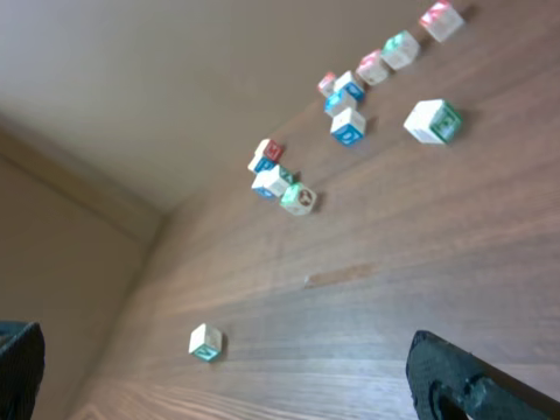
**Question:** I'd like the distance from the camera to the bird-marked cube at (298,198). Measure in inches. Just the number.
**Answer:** 19.0

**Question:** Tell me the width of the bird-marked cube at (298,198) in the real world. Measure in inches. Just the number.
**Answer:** 1.6

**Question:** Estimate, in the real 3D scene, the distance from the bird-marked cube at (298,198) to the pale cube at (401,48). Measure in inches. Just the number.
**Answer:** 9.2

